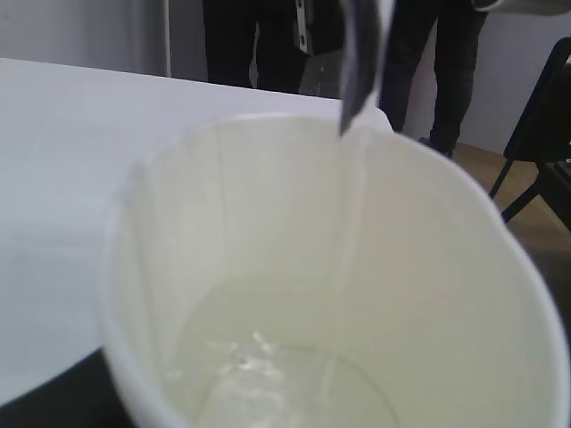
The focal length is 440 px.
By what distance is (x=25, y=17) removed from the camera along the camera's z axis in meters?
0.777

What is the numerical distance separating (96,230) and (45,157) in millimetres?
109

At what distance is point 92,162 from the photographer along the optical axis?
1.182 feet

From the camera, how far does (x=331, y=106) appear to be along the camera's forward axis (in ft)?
1.737

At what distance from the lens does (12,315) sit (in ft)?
0.744

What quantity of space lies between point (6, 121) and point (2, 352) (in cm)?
26.4

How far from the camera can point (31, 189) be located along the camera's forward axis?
1.049 feet

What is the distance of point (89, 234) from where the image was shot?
0.288m

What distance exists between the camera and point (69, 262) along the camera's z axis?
263 mm

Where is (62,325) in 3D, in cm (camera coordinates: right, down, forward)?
(-11.4, 6.4, 22.5)

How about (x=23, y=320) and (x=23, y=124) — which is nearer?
(x=23, y=320)

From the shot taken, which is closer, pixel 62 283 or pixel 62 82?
pixel 62 283

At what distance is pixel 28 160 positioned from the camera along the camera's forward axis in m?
0.350

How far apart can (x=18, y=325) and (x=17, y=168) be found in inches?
6.35

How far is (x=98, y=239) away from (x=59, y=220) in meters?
0.033

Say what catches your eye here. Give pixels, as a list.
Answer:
- brownish floor (482,161)
- black chair (544,152)

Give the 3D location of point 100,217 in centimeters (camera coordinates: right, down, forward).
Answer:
(-12.8, 1.2, 30.5)

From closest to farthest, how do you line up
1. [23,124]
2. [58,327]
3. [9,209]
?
[58,327], [9,209], [23,124]
